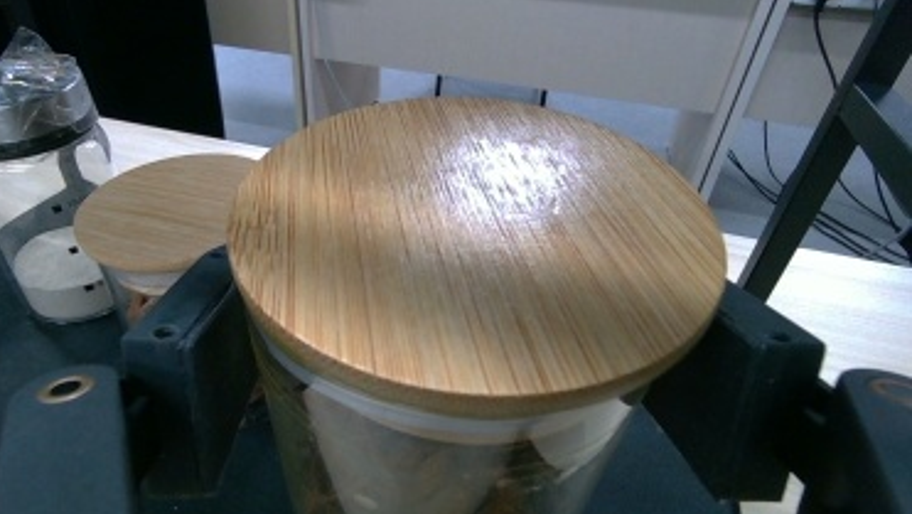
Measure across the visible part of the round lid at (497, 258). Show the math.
Real span ~ 5.2 cm
Edges: (229, 258), (721, 258)
Span in pixels = 721 - 229 = 492 px
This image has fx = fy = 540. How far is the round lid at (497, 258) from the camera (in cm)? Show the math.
Distance = focal length * real span / span in pixels = 540 * 5.2 / 492 = 5.7 cm
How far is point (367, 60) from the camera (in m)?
1.61
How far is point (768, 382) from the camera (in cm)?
6.5
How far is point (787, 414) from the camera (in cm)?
6.6
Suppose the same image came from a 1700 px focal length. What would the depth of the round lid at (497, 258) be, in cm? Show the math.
Distance = focal length * real span / span in pixels = 1700 * 5.2 / 492 = 18.0 cm
